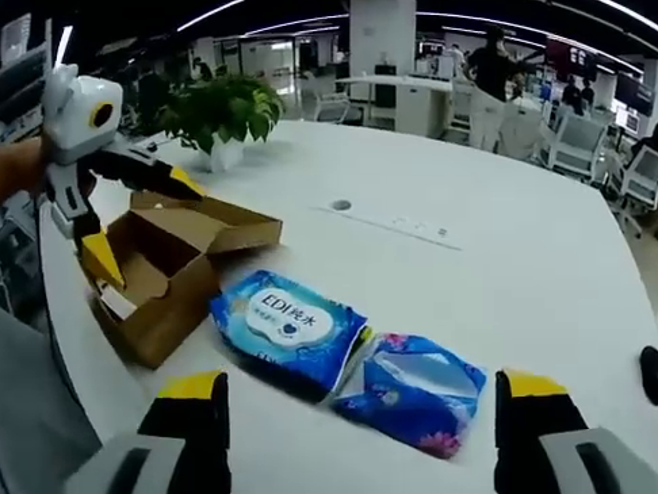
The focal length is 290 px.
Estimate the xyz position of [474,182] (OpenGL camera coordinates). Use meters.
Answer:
(0.369, 0.170, -0.653)

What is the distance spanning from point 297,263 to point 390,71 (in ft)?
17.757

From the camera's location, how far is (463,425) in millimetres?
192

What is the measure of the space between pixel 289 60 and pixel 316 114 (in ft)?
12.701

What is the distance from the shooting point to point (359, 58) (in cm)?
470.0

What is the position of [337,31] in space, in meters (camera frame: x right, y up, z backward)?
(0.040, 4.450, -4.693)

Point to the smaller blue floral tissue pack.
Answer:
(414, 387)

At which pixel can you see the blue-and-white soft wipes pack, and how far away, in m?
(290, 326), 0.306 m

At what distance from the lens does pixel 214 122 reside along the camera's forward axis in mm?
671

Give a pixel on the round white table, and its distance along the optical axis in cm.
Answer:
[509,283], 37.7 cm

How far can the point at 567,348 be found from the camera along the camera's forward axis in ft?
0.883

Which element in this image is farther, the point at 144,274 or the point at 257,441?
the point at 144,274

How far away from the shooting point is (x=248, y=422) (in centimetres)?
25.5

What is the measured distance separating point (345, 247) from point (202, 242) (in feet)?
0.756

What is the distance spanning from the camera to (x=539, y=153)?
6.411 feet

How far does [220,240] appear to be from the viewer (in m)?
0.353

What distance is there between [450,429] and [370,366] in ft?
0.320

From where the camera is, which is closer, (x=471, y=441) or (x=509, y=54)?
(x=471, y=441)

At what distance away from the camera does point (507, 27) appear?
11.756ft

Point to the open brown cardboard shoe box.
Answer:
(172, 260)
